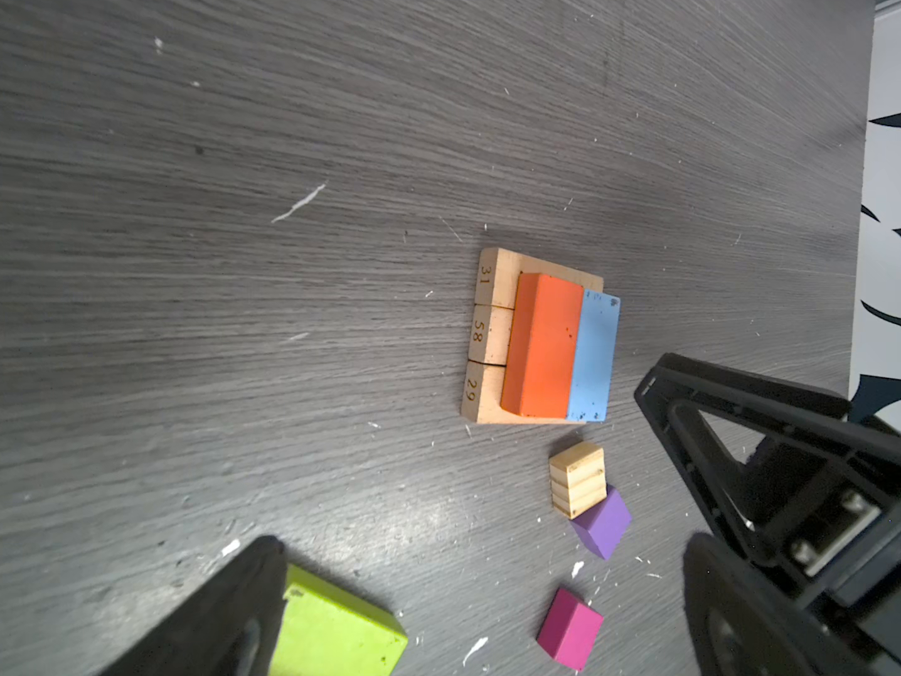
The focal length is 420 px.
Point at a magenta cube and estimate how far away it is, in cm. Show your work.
Location: (571, 623)
Edges: (545, 618), (594, 640)
Apparent size = sqrt((594 - 545)**2 + (640 - 618)**2) = 54 px
Physical size ~ 3.1 cm
Distance = focal length * physical size / apparent size = 420 * 3.1 / 54 = 24.1 cm
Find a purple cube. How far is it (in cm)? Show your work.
Location: (600, 526)
Edges: (585, 544), (626, 505)
Apparent size = sqrt((626 - 585)**2 + (544 - 505)**2) = 57 px
Physical size ~ 3.3 cm
Distance = focal length * physical size / apparent size = 420 * 3.3 / 57 = 24.3 cm
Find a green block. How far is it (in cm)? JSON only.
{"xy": [341, 644], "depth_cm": 15.6}
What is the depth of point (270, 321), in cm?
15.0
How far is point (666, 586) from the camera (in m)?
0.32
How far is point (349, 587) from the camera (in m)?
0.17
